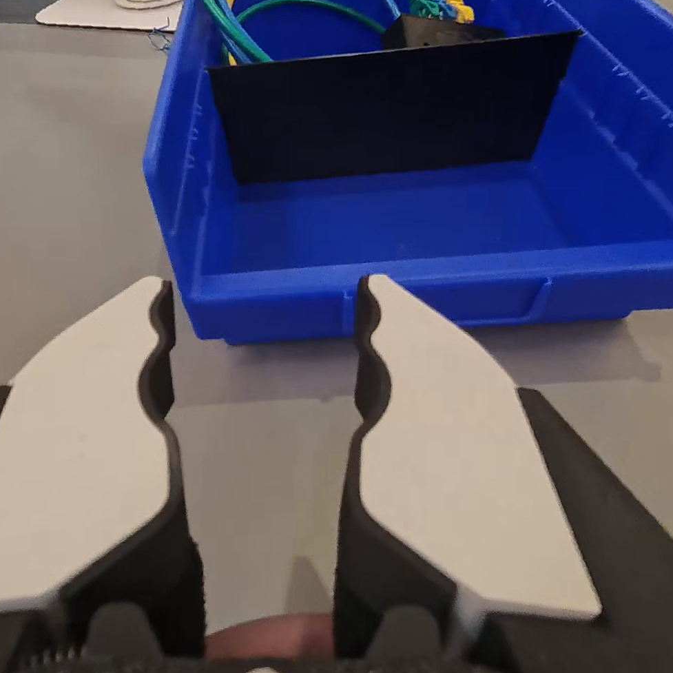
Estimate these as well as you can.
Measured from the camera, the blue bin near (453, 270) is 22.1 centimeters away.
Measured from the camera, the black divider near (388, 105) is 31.3 centimeters away.
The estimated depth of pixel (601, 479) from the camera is 8.2 centimeters.
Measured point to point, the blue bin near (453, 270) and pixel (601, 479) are 14.7 centimeters apart.
